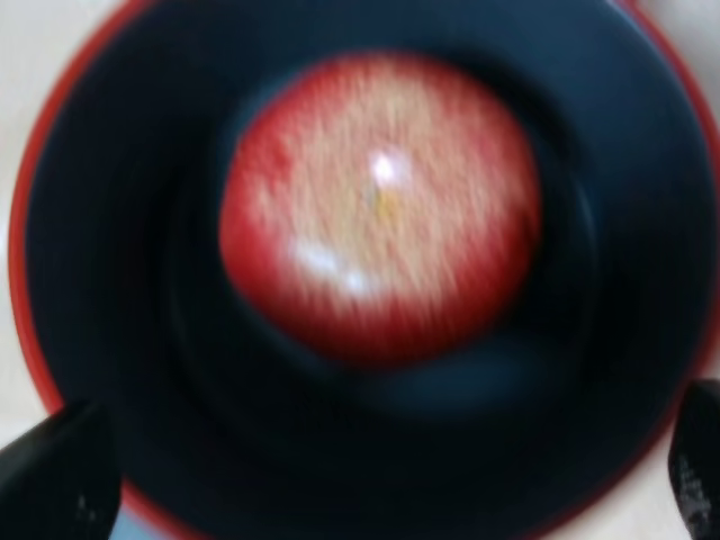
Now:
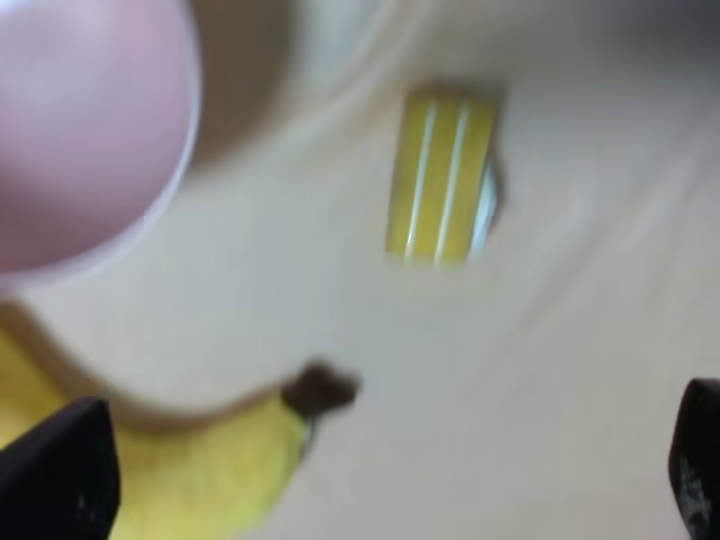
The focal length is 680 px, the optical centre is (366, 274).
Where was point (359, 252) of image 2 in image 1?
out of view
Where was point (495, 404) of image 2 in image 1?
out of view
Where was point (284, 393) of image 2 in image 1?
out of view
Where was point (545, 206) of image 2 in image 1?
out of view
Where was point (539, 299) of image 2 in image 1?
out of view
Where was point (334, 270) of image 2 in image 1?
out of view
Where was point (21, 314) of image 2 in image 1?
out of view
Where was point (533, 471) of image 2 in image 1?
out of view
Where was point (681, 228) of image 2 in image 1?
out of view
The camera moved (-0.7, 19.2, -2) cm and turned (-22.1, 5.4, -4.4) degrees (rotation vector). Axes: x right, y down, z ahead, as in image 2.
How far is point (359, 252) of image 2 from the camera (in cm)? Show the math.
Match in image 1: out of view, so can't triangulate
Estimated depth ≈ 29.1 cm
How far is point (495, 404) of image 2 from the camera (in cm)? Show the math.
Match in image 1: out of view, so can't triangulate
Estimated depth ≈ 31.3 cm
